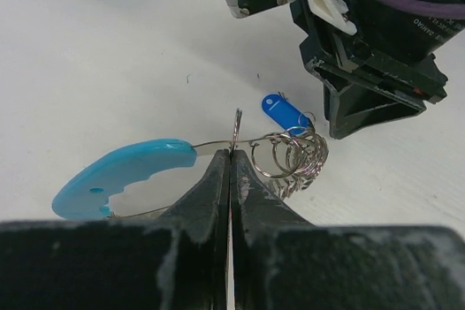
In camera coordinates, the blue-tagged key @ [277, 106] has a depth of 31.8 centimetres.
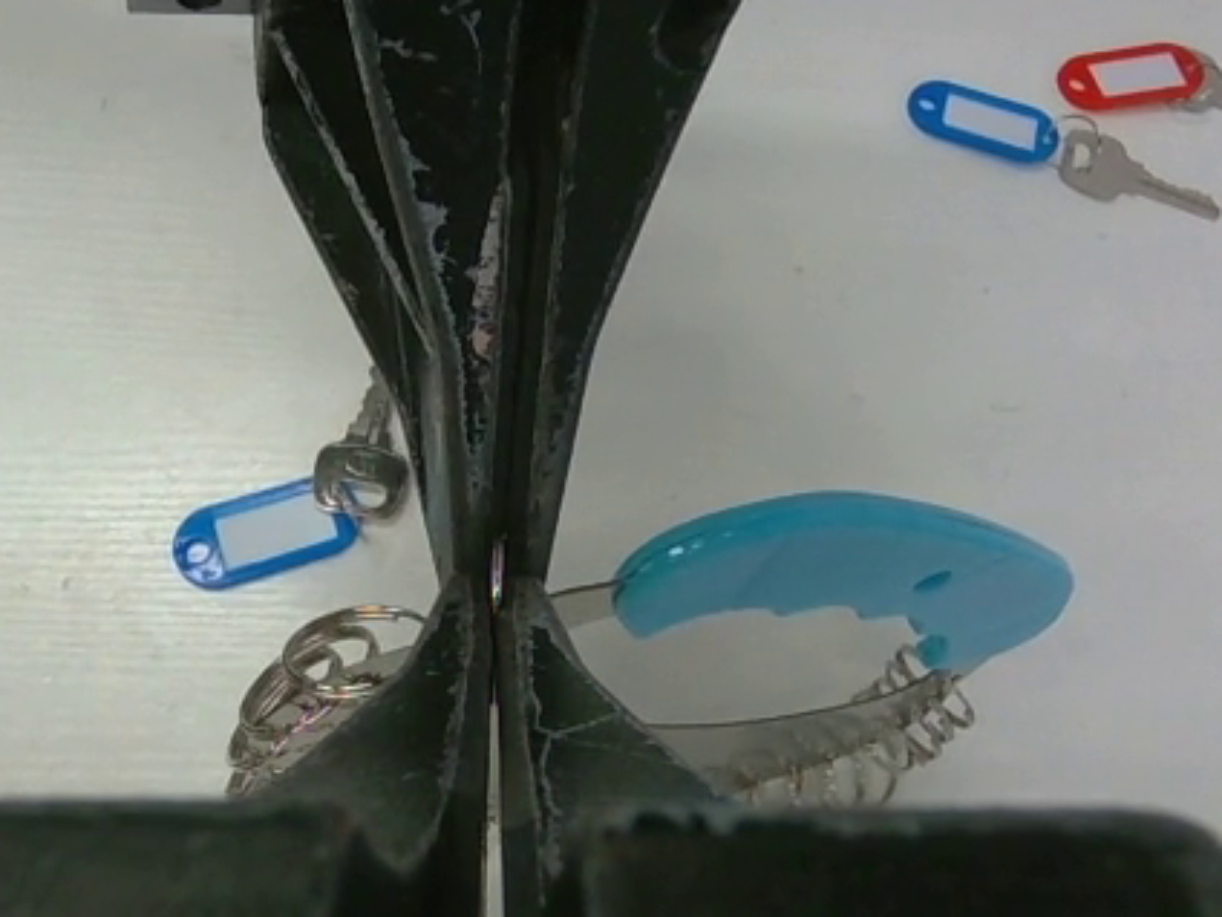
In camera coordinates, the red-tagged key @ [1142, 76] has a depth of 36.5 centimetres.
